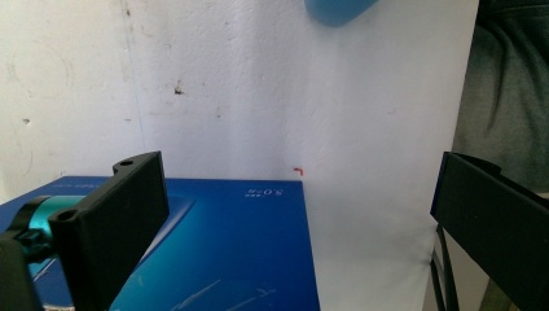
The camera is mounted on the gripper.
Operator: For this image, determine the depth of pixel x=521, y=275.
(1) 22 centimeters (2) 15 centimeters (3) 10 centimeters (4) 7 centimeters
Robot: (4)
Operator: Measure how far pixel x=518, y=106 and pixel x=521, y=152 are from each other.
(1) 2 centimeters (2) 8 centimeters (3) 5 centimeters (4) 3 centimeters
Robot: (3)
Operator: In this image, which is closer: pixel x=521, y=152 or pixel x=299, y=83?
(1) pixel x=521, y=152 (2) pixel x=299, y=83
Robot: (2)
